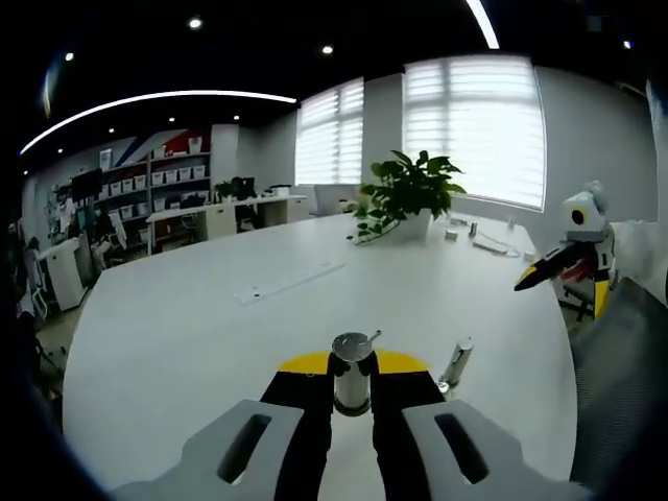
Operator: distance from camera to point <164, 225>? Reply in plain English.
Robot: 338 centimetres from the camera.
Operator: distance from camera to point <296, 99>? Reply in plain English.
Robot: 346 centimetres from the camera.
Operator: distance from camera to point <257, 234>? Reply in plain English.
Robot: 92 centimetres from the camera.
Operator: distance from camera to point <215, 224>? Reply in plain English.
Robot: 234 centimetres from the camera.
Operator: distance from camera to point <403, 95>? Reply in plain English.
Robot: 224 centimetres from the camera.
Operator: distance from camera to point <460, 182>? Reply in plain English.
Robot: 213 centimetres from the camera.
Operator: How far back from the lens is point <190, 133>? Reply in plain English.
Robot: Close to 346 centimetres.
